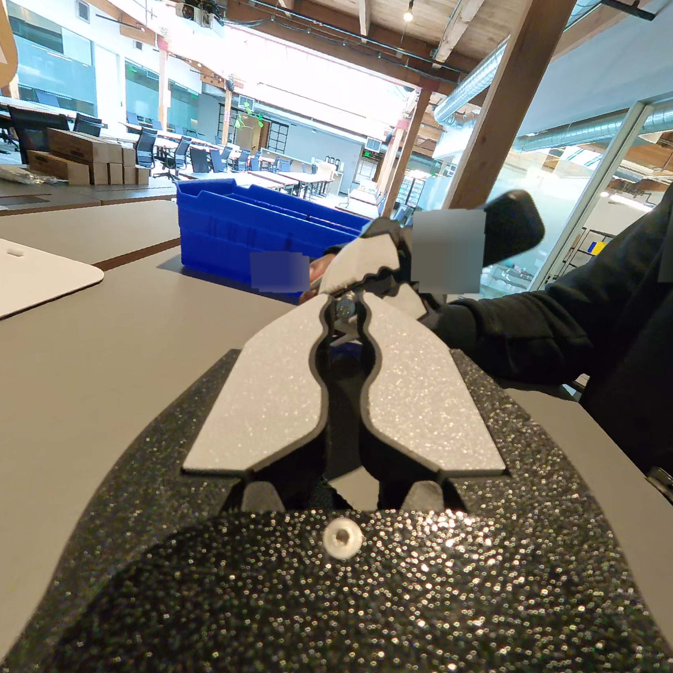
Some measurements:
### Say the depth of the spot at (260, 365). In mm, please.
~91 mm

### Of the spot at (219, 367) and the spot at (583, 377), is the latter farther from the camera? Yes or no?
Yes

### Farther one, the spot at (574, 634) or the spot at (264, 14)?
The spot at (264, 14)

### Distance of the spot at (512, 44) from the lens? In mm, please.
~1384 mm

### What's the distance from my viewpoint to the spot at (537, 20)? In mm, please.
~1316 mm

